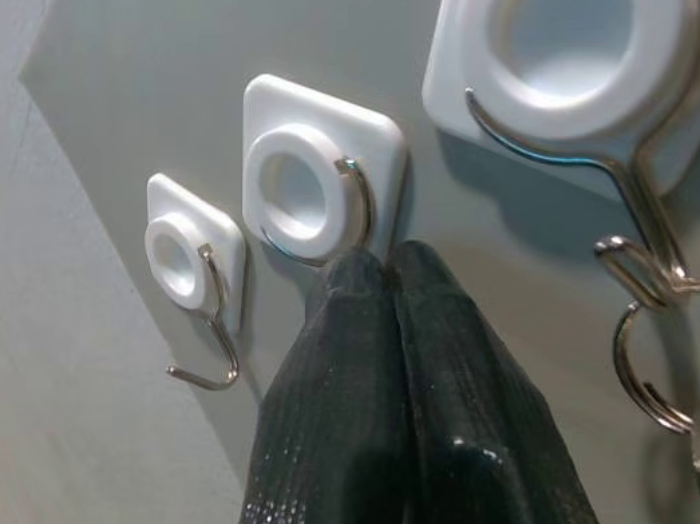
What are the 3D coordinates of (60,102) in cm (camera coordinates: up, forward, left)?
(5.9, 19.6, 10.6)

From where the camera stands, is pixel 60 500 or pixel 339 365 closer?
pixel 339 365

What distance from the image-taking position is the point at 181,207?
15.5cm

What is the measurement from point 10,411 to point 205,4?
1.467 feet

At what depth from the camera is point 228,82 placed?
127 millimetres

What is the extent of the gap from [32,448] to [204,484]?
284mm

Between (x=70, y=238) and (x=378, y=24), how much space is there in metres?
0.20

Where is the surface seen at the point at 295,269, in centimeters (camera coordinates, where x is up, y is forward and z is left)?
(-0.2, 13.6, 1.4)

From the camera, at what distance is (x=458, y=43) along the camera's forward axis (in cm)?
8.2

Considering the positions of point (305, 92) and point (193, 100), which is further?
point (193, 100)

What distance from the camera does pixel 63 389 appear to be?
0.33 metres

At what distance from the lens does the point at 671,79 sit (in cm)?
6.6

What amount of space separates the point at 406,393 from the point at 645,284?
0.135 ft

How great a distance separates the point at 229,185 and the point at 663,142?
0.10 meters

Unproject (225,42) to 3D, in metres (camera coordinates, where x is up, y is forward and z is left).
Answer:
(0.051, 0.123, 0.029)

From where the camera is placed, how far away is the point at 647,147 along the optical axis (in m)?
0.07

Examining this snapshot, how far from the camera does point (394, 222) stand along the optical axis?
0.369 ft

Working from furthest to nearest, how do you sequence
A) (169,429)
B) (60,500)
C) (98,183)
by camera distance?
1. (60,500)
2. (169,429)
3. (98,183)

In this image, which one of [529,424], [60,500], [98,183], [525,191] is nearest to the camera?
[529,424]

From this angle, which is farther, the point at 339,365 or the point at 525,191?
the point at 525,191

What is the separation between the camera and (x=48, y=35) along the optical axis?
0.605 feet

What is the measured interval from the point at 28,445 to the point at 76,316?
0.800 ft

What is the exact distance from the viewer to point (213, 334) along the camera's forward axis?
176 millimetres
